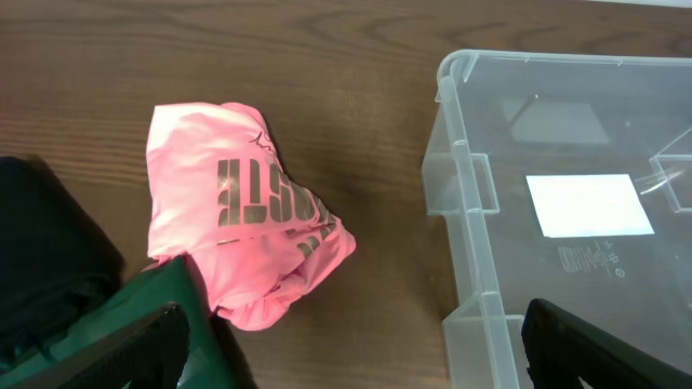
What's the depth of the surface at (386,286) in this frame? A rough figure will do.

324 millimetres

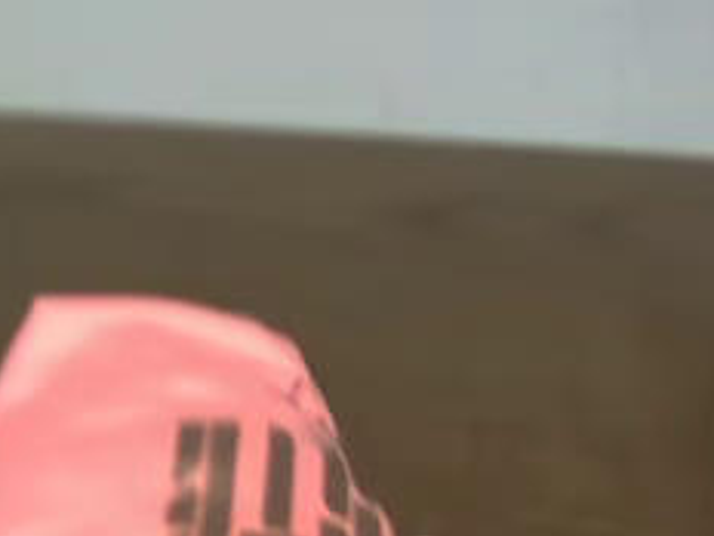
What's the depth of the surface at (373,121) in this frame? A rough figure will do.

616 millimetres

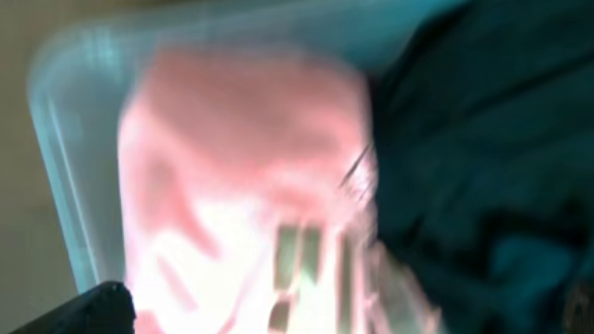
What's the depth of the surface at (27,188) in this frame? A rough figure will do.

312 millimetres

